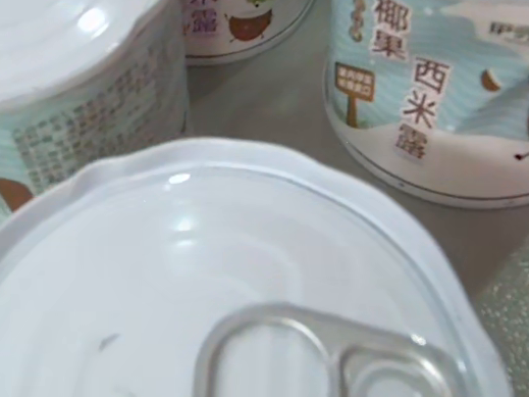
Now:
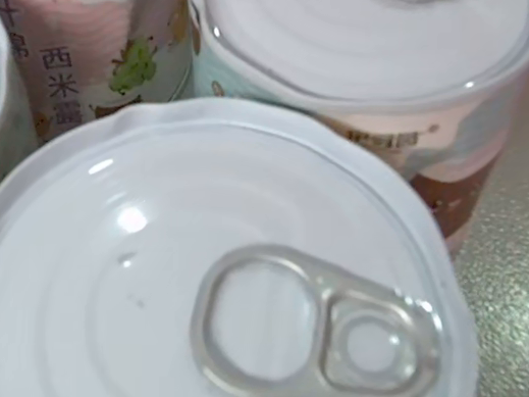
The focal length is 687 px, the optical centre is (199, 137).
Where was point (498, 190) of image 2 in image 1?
out of view
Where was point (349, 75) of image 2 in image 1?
out of view
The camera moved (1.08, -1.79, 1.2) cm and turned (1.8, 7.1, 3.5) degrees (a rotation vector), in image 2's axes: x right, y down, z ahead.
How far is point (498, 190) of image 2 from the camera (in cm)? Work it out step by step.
Match in image 1: out of view, so can't triangulate
Depth ≈ 18.3 cm
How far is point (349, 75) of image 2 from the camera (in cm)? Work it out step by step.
Match in image 1: out of view, so can't triangulate
Depth ≈ 12.6 cm
